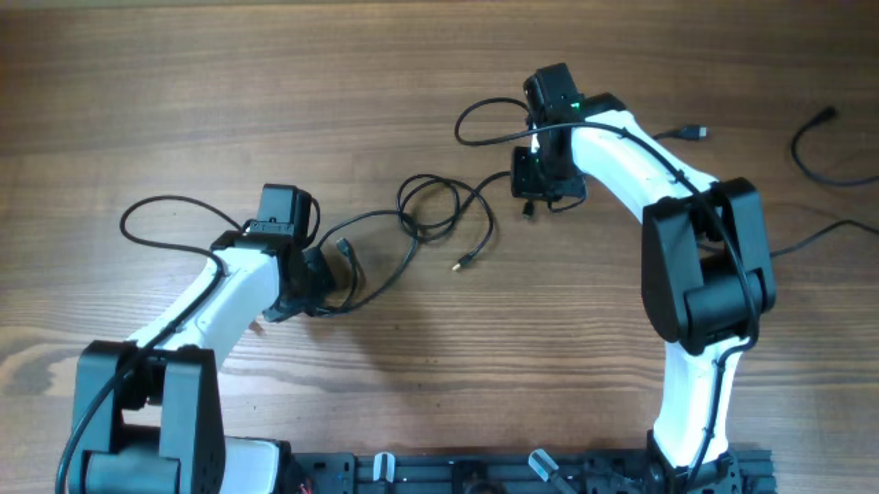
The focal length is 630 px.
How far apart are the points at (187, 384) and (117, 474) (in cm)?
7.9
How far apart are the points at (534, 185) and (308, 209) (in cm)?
30.8
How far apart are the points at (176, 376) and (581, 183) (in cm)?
59.9
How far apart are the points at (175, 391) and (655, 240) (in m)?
0.383
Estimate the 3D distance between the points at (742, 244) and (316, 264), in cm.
51.4
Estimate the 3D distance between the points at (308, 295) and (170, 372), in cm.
36.3
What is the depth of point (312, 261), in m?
0.824
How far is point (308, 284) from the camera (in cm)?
77.7
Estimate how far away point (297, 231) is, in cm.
73.1
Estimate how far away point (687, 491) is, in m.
0.687
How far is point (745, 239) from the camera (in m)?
0.513
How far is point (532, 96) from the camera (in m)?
0.788
